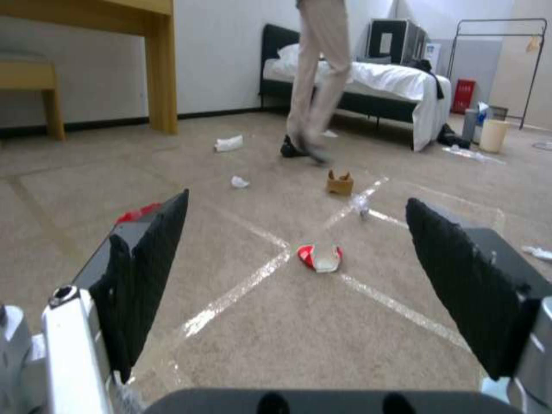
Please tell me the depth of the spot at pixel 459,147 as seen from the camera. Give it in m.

2.926 m

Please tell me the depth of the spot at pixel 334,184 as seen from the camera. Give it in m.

1.517 m

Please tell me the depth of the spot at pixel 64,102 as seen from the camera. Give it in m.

2.034 m

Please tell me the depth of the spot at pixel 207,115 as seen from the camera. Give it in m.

3.041 m

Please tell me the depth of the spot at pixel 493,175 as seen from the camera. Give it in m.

2.160 m

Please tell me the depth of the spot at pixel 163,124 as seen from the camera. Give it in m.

2.342 m

